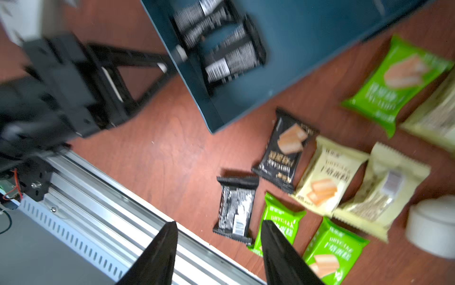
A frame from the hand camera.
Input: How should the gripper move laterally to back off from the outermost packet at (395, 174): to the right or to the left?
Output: left
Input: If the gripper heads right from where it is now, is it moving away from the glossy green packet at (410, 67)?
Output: no
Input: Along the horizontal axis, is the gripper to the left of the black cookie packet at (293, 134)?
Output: yes
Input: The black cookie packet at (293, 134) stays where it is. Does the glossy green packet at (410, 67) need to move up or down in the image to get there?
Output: down
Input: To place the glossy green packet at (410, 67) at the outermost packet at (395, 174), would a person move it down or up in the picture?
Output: down
